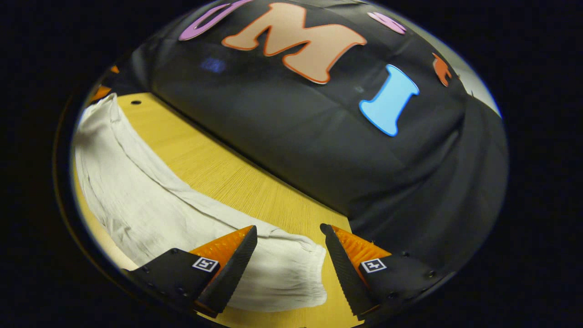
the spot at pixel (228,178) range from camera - 370 millimetres.
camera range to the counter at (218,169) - 370 millimetres.
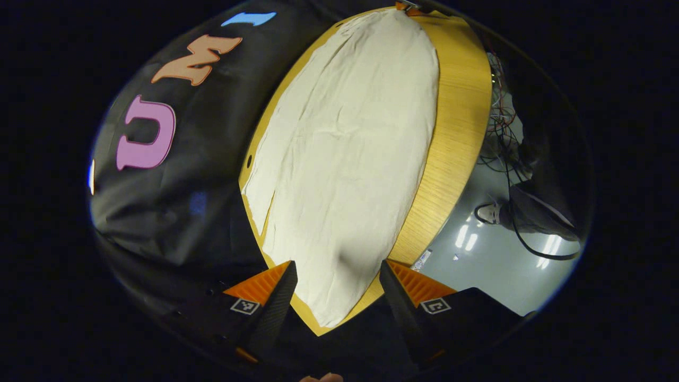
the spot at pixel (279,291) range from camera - 92 millimetres.
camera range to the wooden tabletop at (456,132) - 104 millimetres.
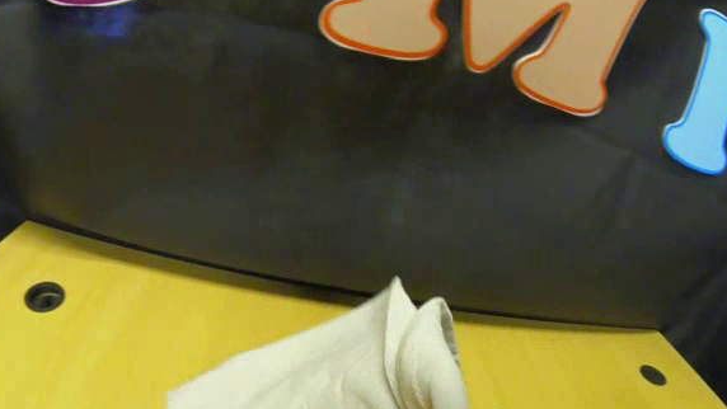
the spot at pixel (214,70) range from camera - 333 millimetres.
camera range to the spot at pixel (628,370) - 449 millimetres.
